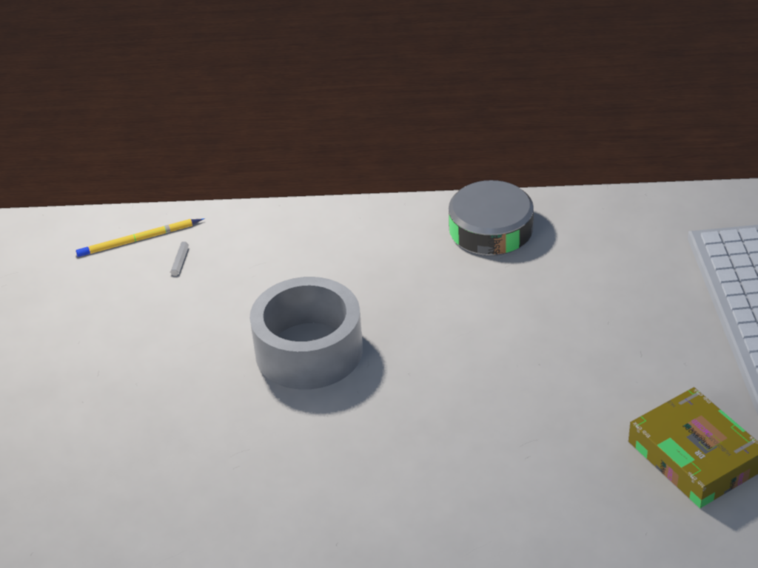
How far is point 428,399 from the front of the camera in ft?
4.186

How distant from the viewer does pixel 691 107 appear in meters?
2.895

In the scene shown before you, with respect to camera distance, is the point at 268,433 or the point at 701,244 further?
the point at 701,244

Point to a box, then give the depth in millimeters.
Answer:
(696, 446), 1184 millimeters

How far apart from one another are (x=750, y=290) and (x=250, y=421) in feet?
1.579

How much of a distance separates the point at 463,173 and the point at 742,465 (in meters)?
1.646

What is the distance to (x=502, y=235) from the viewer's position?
1.399 metres

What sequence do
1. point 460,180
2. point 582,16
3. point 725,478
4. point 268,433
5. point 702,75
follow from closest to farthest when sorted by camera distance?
point 725,478
point 268,433
point 460,180
point 702,75
point 582,16

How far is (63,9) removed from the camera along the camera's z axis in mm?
3310

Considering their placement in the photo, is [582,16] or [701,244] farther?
[582,16]

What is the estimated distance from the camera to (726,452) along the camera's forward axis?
117.8 centimetres

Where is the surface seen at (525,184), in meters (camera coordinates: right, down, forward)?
(0.281, -0.190, 2.732)

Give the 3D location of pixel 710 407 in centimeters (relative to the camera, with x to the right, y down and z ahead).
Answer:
(28.2, 10.5, 121.6)

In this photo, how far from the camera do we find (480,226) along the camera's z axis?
55.10 inches

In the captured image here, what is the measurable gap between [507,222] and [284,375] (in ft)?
0.916

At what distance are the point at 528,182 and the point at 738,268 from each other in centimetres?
138.3

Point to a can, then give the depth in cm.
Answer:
(491,217), 140.9 cm

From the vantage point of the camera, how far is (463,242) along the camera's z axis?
1.418 metres

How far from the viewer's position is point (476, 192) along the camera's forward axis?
56.71 inches
